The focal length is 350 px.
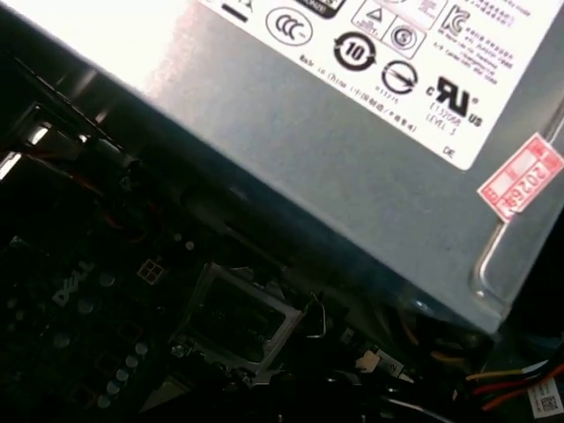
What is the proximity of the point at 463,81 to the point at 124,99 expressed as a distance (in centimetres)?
5.8

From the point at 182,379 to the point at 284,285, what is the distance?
7.1cm

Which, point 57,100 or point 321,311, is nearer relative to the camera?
point 57,100

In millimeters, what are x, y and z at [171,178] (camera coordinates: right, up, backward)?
(-64, 22, -200)

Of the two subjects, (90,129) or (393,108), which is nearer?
(393,108)

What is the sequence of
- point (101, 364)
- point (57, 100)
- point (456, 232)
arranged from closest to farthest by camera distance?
point (456, 232) → point (57, 100) → point (101, 364)

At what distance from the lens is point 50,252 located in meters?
0.19

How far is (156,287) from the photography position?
187mm

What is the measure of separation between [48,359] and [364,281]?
179mm

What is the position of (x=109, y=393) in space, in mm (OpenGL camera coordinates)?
(-87, -90, -174)

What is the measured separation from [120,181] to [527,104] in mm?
189

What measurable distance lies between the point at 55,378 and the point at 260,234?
12.9 cm

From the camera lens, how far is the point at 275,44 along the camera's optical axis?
55 mm

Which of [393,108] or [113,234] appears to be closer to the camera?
[393,108]

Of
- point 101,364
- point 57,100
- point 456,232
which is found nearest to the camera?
point 456,232

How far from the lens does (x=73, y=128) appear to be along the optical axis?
0.18 m

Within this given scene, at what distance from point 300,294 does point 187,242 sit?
69mm

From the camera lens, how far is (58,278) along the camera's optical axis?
0.18 m

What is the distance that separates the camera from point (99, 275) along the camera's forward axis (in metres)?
0.18

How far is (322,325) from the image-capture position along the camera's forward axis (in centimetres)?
19.0

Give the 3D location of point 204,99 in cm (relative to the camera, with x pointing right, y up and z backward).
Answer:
(-1.2, 1.8, -5.4)

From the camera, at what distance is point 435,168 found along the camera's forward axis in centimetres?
5.4

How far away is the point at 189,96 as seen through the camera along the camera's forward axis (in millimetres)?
54
